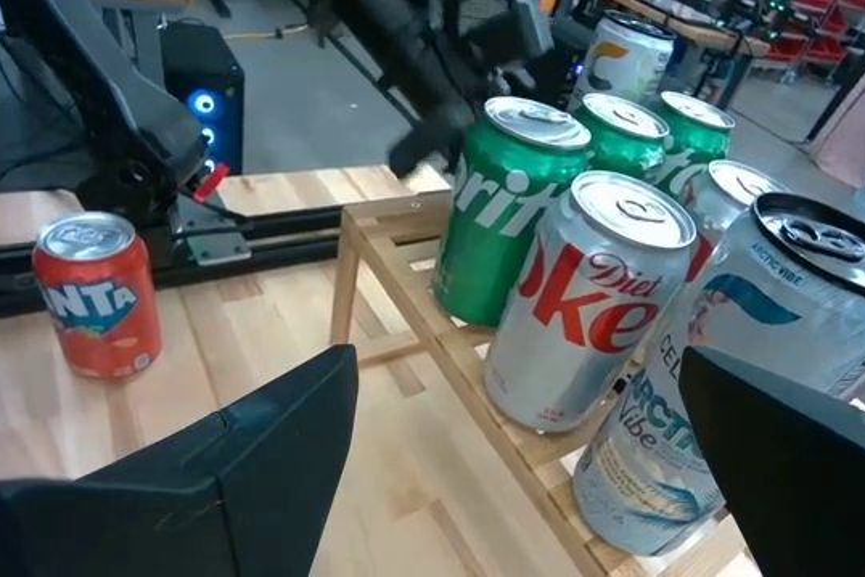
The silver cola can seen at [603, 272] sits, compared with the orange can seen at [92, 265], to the right in the photo.
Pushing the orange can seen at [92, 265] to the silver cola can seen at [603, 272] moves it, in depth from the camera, closer
